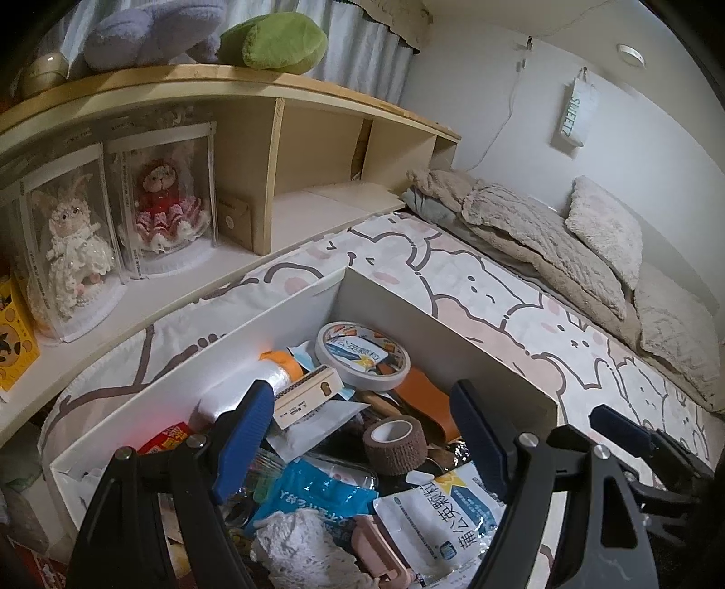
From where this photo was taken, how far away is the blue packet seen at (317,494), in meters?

0.141 meters

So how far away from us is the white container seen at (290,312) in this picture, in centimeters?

22.8 centimeters

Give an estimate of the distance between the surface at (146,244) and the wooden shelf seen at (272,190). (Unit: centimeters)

20.7 centimeters

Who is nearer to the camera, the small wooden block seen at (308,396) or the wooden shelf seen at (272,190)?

the small wooden block

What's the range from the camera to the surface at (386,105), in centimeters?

46.6 centimeters

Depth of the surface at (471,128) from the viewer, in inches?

37.7 inches

